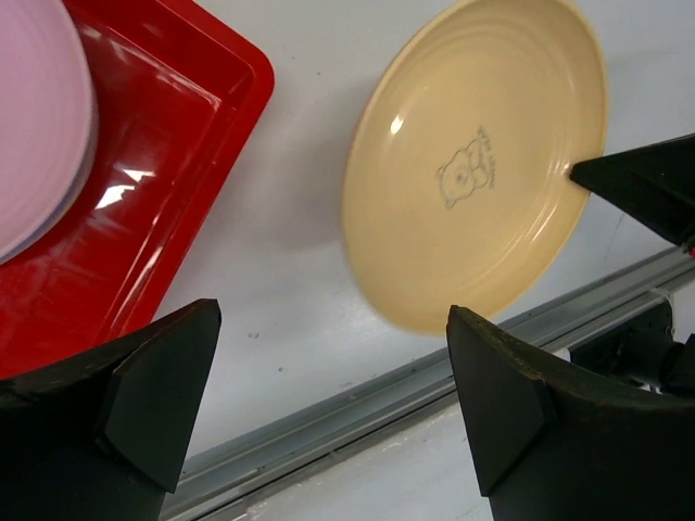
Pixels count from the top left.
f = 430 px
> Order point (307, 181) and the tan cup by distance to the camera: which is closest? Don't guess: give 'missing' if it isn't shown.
missing
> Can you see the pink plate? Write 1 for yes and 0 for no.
1
